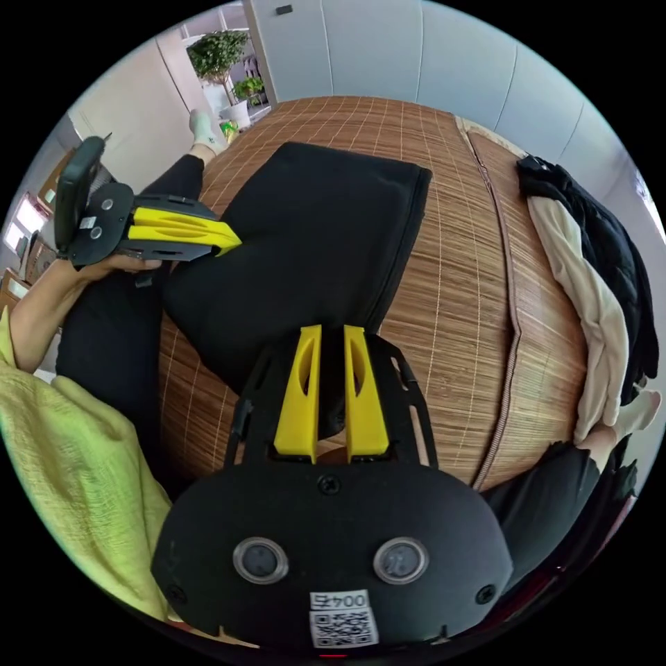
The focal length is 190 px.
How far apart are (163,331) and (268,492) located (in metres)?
0.372

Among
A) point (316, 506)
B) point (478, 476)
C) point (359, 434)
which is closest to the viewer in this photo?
point (316, 506)

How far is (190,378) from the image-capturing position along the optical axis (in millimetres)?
246

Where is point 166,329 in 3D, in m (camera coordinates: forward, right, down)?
(0.267, -0.299, -0.014)

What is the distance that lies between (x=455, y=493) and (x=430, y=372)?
0.192 m

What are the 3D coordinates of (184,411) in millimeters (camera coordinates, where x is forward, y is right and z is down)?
(238, -238, 115)

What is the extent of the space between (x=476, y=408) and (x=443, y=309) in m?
0.135

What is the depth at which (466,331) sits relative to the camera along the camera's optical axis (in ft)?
0.718

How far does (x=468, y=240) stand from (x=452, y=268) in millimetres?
74

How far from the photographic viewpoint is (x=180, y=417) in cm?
23.7

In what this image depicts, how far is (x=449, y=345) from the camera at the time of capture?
0.715 feet

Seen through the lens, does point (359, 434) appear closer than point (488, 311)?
Yes

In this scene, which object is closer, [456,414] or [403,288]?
[456,414]

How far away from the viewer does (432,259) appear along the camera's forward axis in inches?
9.62

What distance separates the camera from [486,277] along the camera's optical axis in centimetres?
23.0

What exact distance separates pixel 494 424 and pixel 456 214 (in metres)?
0.336

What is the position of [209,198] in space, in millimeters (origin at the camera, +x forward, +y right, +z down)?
(321, -291, -320)

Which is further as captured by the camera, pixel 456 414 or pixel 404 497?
pixel 456 414

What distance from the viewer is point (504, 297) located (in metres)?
0.221

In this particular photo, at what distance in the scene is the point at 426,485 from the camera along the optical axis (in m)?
0.043

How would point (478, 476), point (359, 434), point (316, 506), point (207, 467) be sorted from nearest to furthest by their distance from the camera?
point (316, 506), point (359, 434), point (478, 476), point (207, 467)

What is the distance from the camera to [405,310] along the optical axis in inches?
9.21

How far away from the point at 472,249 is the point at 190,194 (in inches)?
23.68
